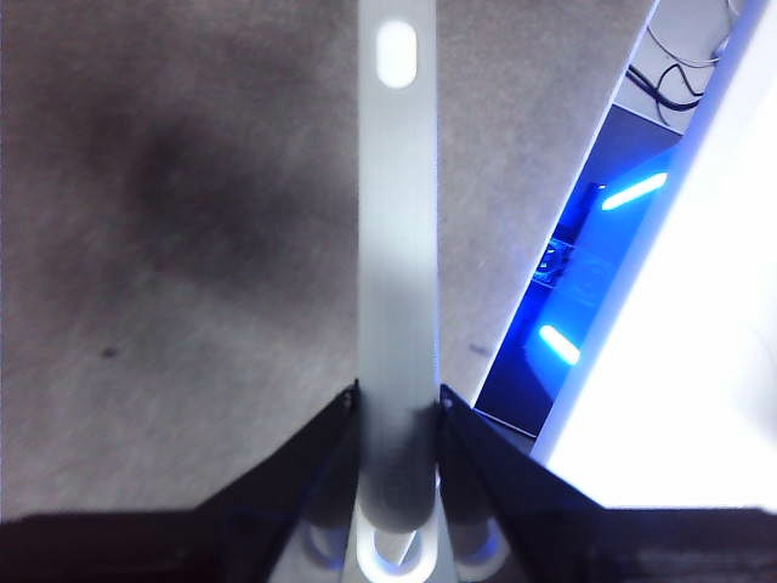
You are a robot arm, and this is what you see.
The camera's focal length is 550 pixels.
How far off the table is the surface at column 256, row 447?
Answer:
It's 0.0 cm up.
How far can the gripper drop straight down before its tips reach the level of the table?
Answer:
I'd estimate 10.7 cm.
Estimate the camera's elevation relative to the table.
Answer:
It's 23.8 cm up.
